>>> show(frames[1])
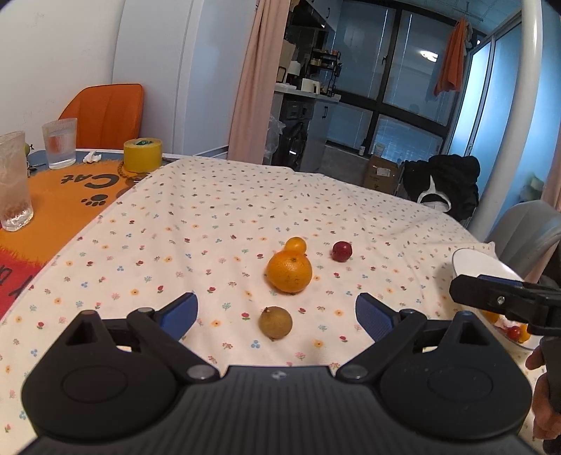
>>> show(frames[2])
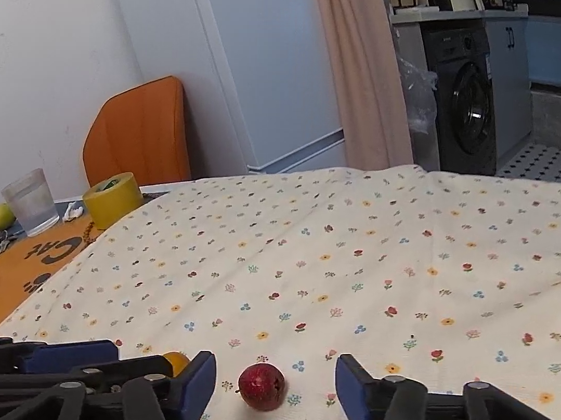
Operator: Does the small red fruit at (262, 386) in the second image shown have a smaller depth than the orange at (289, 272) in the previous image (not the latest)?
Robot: Yes
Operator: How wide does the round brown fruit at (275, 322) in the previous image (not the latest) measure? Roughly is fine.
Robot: 3 cm
